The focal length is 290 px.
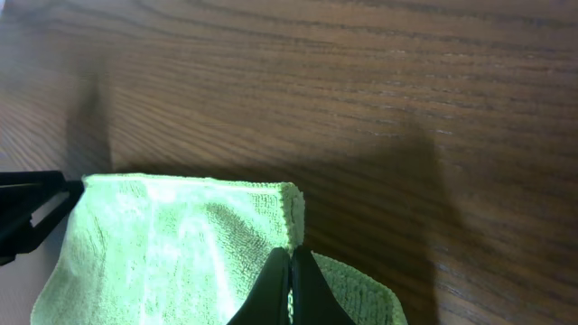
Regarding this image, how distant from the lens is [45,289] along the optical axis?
26.1cm

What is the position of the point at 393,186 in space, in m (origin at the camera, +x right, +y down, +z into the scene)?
(0.048, 0.011, 0.132)

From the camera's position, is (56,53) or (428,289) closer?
(428,289)

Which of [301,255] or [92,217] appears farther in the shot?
[92,217]

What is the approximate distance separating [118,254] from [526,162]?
25.8 centimetres

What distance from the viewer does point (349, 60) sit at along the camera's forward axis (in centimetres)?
15.2

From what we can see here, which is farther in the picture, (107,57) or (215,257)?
(107,57)

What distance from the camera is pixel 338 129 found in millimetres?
151

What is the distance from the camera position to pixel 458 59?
125 mm

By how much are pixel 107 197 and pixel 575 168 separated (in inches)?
11.29

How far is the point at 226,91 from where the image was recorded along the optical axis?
199mm

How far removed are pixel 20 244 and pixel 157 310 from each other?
167 mm

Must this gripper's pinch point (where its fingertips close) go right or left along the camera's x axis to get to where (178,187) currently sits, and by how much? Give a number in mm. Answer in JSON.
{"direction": "left", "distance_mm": 70}

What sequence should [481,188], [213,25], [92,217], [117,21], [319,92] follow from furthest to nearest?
[117,21] → [92,217] → [213,25] → [319,92] → [481,188]

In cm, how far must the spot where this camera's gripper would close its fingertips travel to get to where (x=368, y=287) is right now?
5.2

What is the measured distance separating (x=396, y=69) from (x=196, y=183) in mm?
129

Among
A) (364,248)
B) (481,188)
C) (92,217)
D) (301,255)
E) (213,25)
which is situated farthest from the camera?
(92,217)

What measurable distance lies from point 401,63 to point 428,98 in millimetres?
22

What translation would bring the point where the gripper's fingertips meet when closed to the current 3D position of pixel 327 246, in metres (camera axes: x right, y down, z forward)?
(0.021, 0.008, 0.051)

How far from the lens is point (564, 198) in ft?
0.332

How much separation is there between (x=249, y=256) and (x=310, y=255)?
2.94 inches

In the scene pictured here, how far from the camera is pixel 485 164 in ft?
0.376

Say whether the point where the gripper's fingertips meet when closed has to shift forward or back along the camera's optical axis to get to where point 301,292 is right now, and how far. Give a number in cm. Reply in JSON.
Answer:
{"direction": "back", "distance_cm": 3.0}

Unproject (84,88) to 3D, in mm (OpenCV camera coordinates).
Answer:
(-225, -81, 324)

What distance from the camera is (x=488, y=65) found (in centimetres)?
11.9

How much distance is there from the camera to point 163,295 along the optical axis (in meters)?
0.192

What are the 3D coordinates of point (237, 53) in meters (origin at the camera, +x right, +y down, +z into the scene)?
(-0.033, -0.073, 0.199)
